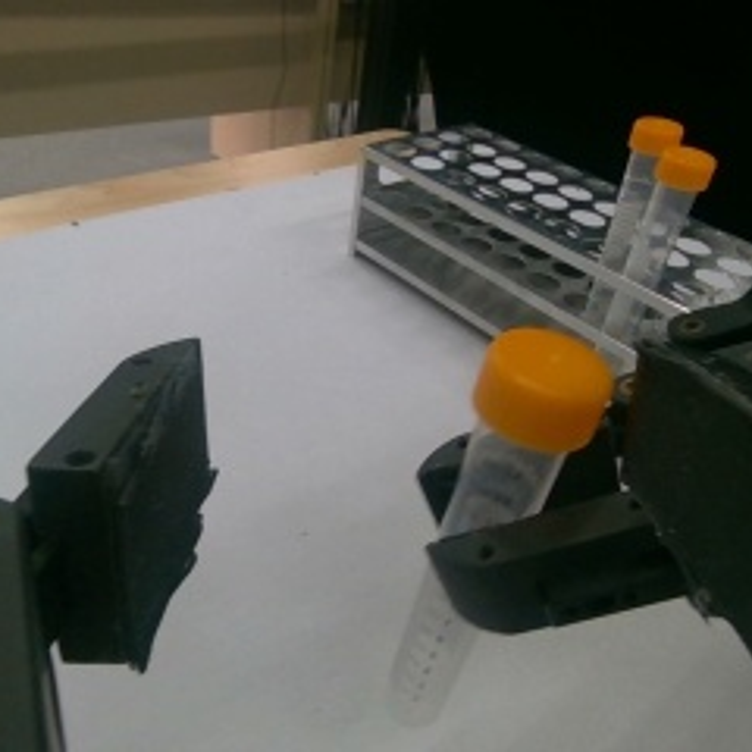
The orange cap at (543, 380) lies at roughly 10.6 cm from the camera.
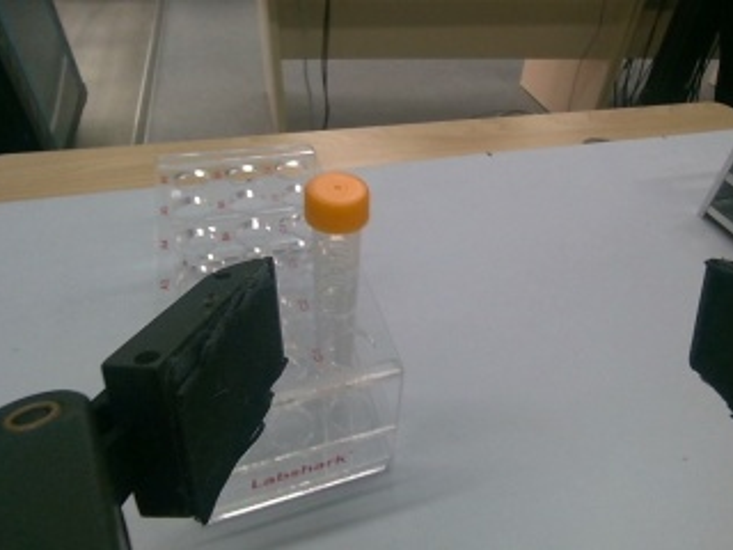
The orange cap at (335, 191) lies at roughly 15.8 cm from the camera.
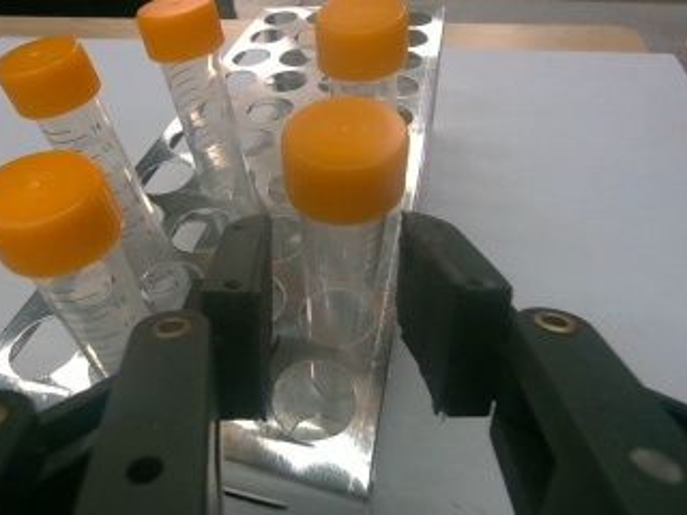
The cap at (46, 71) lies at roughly 10.4 cm from the camera.
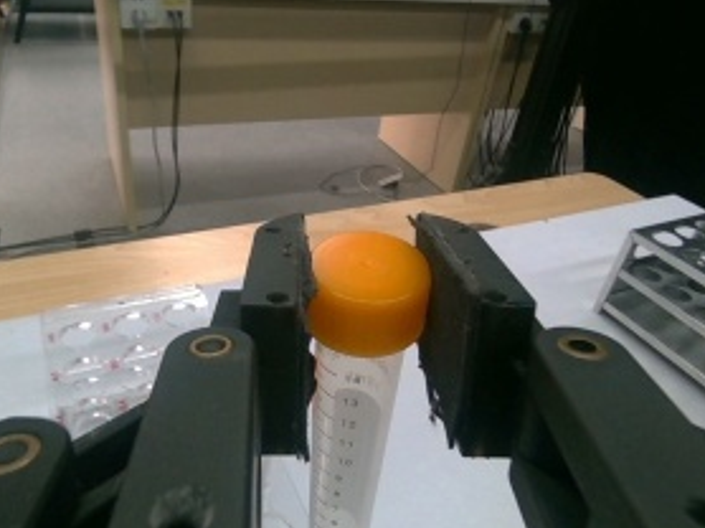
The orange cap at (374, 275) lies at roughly 9.8 cm from the camera.
